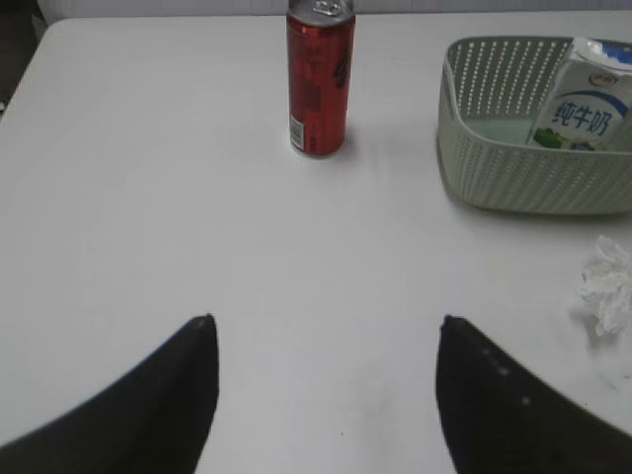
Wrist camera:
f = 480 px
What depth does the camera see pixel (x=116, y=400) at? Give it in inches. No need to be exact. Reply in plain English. Pixel (x=116, y=400) sits 3 inches from the camera.
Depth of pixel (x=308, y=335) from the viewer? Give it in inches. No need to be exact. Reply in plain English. The distance from the camera to pixel (x=308, y=335) is 15 inches.
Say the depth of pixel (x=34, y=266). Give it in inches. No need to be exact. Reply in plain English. In camera coordinates, pixel (x=34, y=266) has a depth of 16 inches.
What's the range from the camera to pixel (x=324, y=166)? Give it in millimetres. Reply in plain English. Pixel (x=324, y=166) lies at roughly 493 millimetres from the camera.
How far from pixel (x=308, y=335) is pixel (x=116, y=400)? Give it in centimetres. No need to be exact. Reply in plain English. A string stretched from pixel (x=116, y=400) to pixel (x=308, y=335) would measure 30 centimetres.
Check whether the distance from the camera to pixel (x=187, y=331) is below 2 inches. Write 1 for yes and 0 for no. 0
